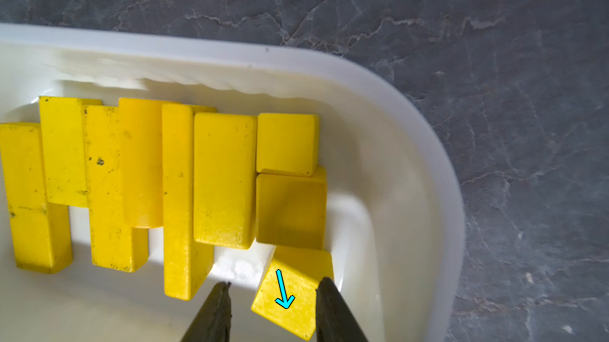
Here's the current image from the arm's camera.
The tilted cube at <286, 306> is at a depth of 4 inches.
